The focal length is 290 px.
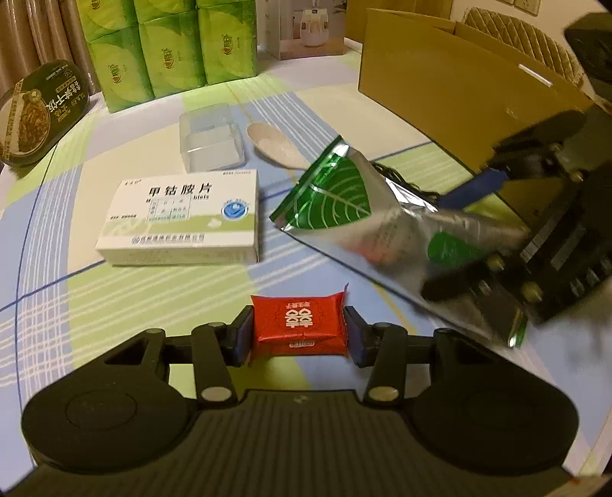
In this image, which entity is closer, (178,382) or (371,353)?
(371,353)

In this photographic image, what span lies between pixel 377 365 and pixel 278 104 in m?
0.332

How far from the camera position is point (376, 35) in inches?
10.75

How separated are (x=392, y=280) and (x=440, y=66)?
23.0 centimetres

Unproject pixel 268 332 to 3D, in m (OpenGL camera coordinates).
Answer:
(-0.016, -0.044, -0.134)

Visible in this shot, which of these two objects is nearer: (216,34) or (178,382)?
(178,382)

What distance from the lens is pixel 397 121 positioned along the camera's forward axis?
0.315 m

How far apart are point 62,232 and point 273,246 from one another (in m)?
0.208

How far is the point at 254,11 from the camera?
30.3cm

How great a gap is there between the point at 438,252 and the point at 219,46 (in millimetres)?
392

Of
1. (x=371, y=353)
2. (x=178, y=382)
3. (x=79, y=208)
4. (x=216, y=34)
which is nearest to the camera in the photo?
(x=371, y=353)

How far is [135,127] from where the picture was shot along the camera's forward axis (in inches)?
12.00

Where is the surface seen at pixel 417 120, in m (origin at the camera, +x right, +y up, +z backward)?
(0.138, 0.146, -0.297)

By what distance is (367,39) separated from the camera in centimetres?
29.1

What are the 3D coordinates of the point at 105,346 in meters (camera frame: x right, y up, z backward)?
(-0.129, -0.068, -0.148)

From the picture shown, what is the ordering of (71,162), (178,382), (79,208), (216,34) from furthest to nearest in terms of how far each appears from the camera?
(216,34), (71,162), (79,208), (178,382)

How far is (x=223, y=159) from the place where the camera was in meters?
0.249

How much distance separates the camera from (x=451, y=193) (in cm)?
17.6

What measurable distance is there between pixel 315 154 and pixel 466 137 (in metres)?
0.161

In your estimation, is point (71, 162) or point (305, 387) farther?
point (71, 162)

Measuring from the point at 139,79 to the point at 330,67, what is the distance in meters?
0.309

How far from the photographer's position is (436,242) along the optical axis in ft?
0.481

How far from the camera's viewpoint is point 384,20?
0.248 metres
